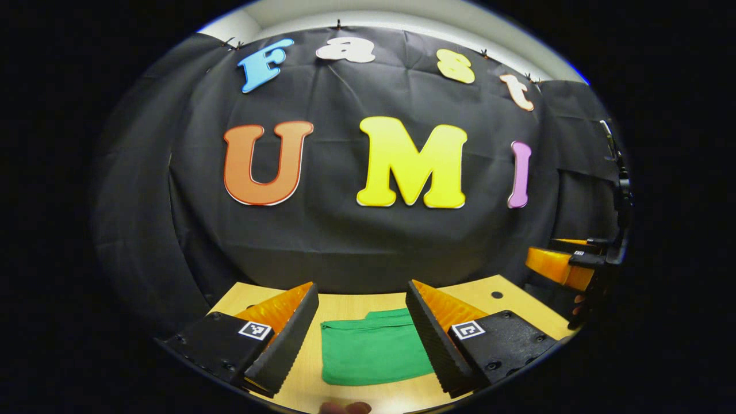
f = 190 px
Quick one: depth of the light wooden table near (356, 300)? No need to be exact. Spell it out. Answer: forty-nine centimetres
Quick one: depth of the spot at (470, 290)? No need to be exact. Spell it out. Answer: fifty-one centimetres
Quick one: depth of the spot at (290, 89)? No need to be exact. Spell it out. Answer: forty-three centimetres
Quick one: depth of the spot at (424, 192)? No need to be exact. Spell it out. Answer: forty-nine centimetres
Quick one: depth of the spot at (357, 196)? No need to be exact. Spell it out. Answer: forty-eight centimetres
